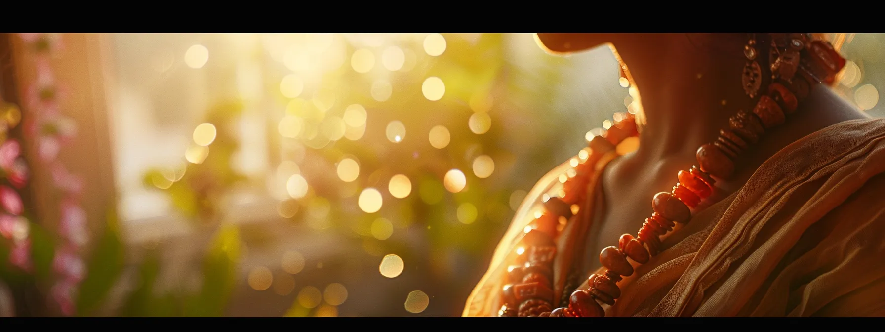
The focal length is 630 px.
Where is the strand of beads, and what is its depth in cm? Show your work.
Position in the image: (708, 166)
Opposite edges: (573, 315), (825, 44)
Size in pixels = sqrt((825 - 573)^2 + (315 - 44)^2) = 370 px
Actual size ≈ 27.0 cm
Depth = focal length * actual size / size in pixels = 630 * 27.0 / 370 = 46.0 cm
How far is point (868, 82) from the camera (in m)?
0.53
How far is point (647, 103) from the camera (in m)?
0.54
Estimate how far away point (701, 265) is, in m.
0.42
